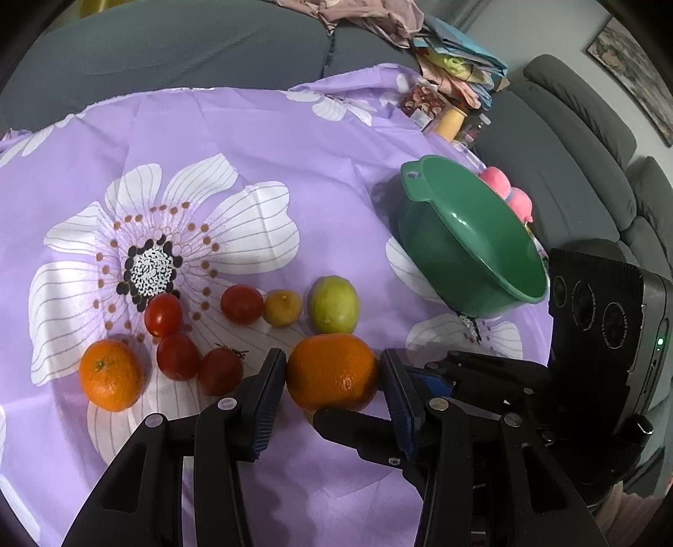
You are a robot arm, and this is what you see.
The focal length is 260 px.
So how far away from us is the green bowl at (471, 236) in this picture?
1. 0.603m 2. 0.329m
2.
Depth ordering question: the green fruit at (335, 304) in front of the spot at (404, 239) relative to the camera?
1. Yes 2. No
1.
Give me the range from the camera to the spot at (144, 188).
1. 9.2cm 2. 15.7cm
2.
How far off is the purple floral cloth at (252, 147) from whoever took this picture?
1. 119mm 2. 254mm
2.
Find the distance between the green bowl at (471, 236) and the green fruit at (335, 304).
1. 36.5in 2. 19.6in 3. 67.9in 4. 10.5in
4.
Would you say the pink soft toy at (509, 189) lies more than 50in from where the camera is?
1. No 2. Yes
1.
